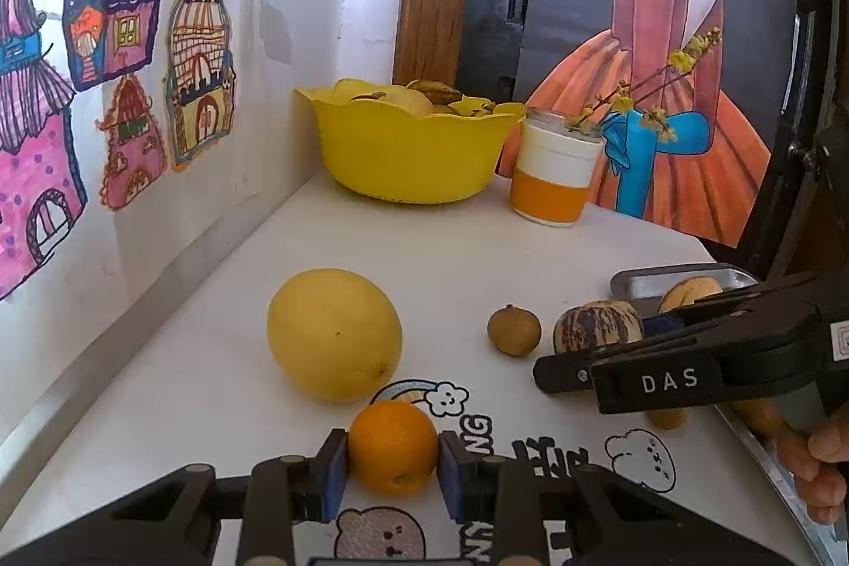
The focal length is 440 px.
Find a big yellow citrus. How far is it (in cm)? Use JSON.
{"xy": [334, 334], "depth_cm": 16.0}
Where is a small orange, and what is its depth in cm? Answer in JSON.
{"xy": [392, 446], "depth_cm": 13.3}
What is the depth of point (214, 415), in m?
0.17
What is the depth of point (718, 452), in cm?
17.8
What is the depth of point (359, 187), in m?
0.36
